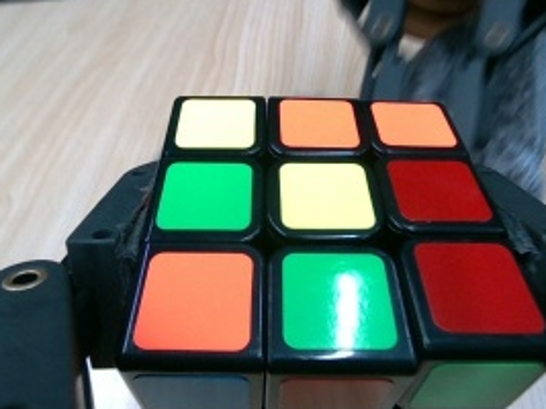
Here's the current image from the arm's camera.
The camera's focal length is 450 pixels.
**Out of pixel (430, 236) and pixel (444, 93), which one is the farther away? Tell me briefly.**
Looks like pixel (444, 93).

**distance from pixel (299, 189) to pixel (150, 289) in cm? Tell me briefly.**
Just about 3.1 cm.

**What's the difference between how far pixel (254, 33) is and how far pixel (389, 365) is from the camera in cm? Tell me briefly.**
Around 33.7 cm deeper.

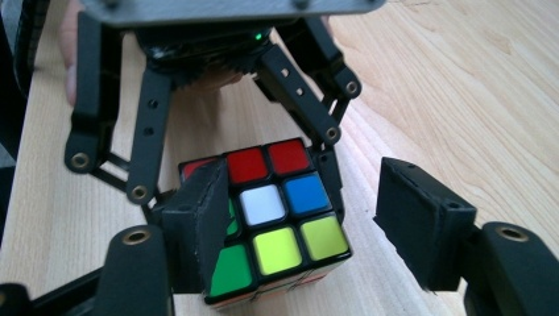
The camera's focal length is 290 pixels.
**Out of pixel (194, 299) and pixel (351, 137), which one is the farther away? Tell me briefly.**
Looks like pixel (351, 137).

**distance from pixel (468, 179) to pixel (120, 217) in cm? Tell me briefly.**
Just about 22.5 cm.

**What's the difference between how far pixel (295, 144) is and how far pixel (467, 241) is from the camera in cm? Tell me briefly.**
Around 6.0 cm deeper.

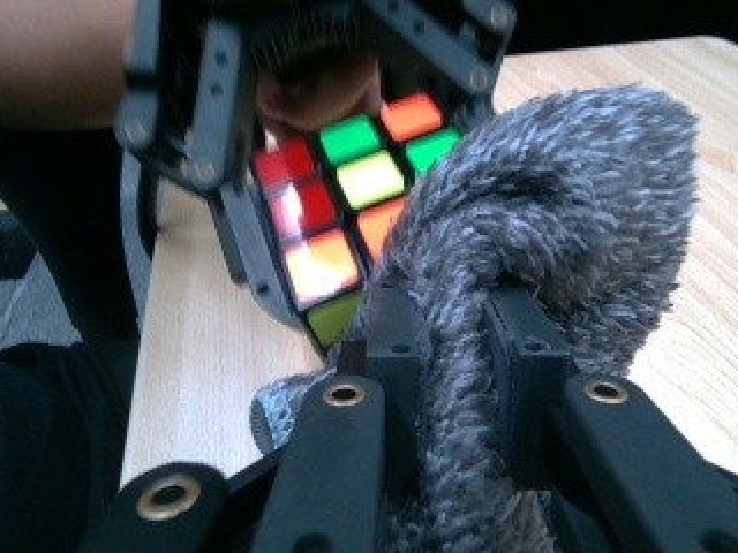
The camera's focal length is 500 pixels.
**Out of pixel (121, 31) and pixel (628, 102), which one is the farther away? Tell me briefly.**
Looks like pixel (121, 31).

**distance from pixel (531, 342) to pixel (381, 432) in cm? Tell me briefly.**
Just about 2.8 cm.

